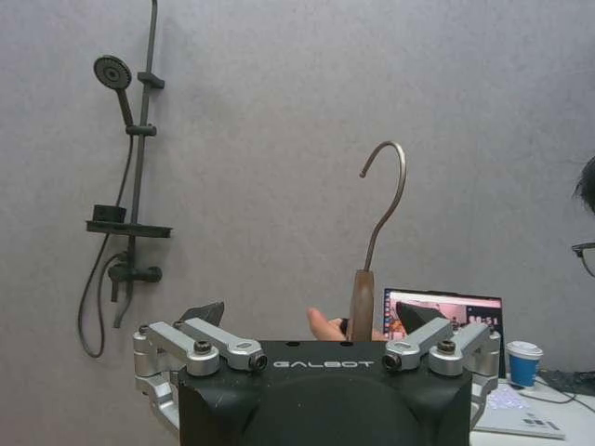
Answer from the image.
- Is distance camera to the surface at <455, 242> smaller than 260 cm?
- yep
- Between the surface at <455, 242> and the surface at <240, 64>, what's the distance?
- about 102.5 cm
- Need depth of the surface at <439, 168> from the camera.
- about 112.7 cm
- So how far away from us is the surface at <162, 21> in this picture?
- about 126.5 cm
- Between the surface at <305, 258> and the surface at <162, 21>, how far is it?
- about 109.9 cm
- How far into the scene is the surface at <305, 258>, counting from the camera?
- about 116.4 cm
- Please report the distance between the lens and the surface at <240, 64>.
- about 122.4 cm
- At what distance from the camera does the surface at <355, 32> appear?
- about 118.1 cm
